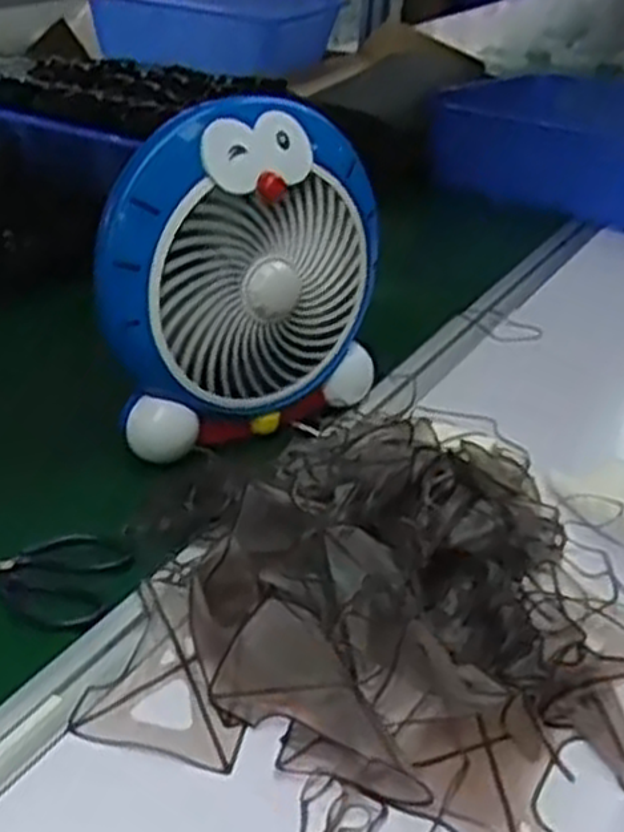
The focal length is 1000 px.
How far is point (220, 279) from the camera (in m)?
0.699
